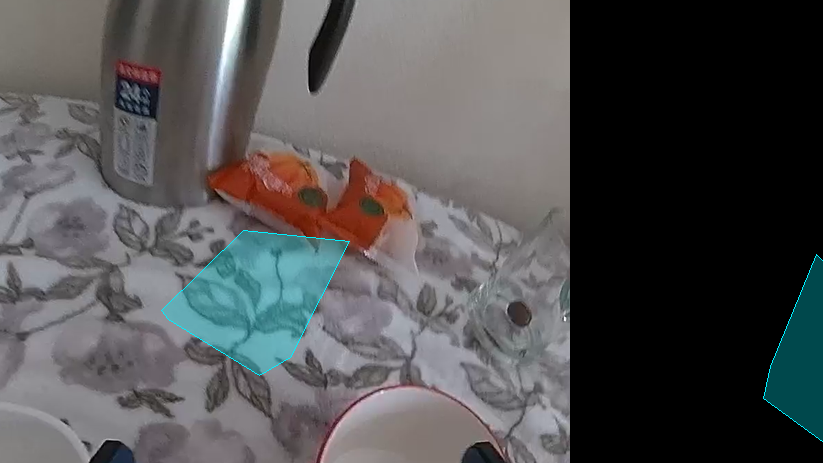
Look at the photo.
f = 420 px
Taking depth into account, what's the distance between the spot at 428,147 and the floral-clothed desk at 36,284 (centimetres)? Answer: About 39.5 centimeters.
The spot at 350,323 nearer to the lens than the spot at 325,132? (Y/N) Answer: Y
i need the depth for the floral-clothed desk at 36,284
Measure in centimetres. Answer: Its depth is about 24.5 centimeters.
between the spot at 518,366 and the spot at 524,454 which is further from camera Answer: The spot at 518,366 is the farther one.
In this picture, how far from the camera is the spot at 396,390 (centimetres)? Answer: The depth is 19.5 centimeters.
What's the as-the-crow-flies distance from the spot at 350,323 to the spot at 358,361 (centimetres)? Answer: That's roughly 2.9 centimeters.
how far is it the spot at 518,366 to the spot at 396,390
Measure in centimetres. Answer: Just about 17.4 centimeters.
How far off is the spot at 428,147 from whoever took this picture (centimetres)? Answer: It's 44.0 centimeters away.
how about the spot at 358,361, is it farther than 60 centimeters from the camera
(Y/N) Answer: N
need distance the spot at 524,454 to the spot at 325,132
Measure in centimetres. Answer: About 35.9 centimeters.
